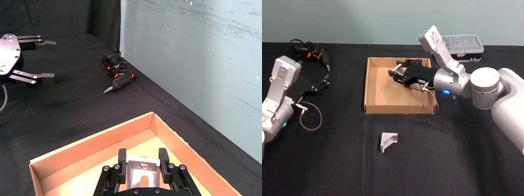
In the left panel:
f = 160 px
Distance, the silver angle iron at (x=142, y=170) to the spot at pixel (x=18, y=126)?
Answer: 24.7 cm.
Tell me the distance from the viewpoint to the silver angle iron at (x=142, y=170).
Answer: 15.4 cm.
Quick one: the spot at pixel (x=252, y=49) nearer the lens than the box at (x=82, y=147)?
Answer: No.
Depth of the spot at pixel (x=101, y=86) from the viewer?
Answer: 41.3 cm.
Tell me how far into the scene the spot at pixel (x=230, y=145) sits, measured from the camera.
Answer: 30.9 cm.
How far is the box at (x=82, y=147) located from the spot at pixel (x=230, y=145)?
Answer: 27.4 cm.
